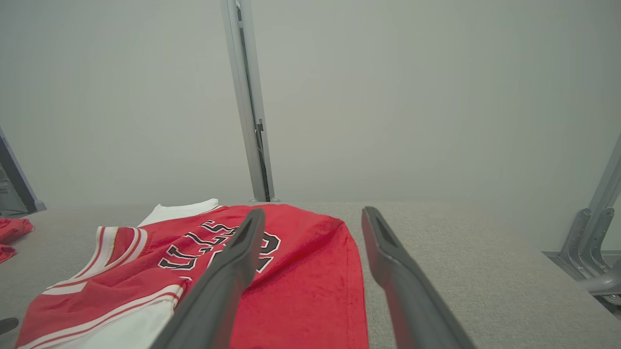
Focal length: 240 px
[request] How far from the point at (x=273, y=295) is the garment at (x=301, y=281)? A rough figure will do. Not visible? Then just say 'not visible'.
[reply] 3 cm
[request] How far from the camera would you say the point at (x=92, y=108) is? A rough figure will do.
[reply] 76 cm
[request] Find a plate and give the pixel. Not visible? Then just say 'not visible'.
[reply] not visible
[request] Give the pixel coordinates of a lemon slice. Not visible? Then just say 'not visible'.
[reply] not visible
